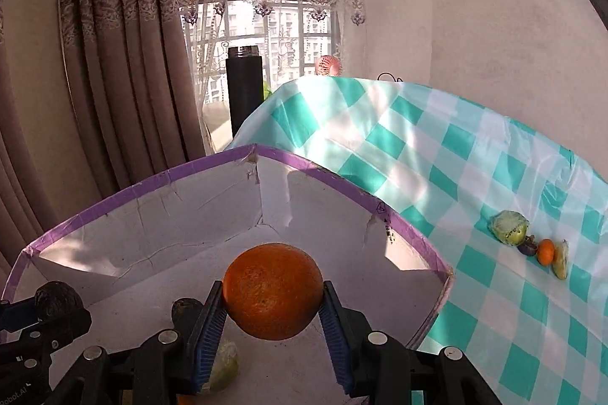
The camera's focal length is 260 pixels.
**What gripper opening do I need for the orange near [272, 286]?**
Measured across, the orange near [272, 286] comes to 0.042 meters.

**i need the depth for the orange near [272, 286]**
The estimated depth of the orange near [272, 286] from the camera is 0.100 meters.

